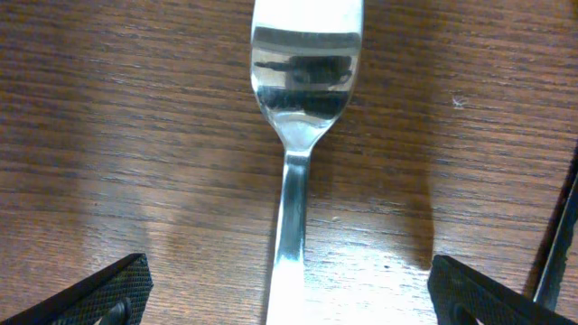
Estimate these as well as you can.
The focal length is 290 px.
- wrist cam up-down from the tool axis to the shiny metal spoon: 7 centimeters up
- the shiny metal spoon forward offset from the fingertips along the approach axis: 1 centimeter
